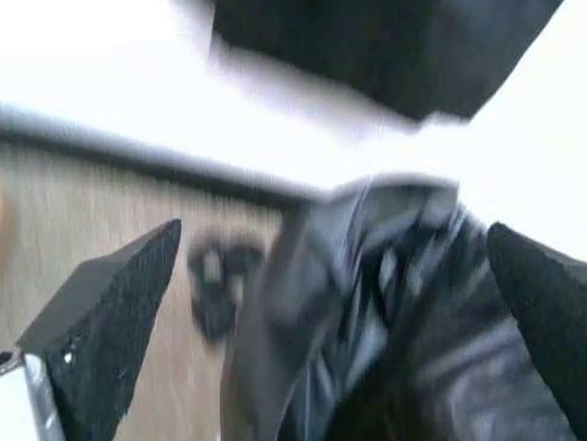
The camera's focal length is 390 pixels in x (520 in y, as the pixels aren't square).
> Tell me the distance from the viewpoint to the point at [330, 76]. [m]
That's 0.383 m.
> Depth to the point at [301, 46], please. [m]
About 0.359 m.
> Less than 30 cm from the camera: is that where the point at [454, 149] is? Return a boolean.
false
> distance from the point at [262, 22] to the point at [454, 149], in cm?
It's about 32.7 cm.
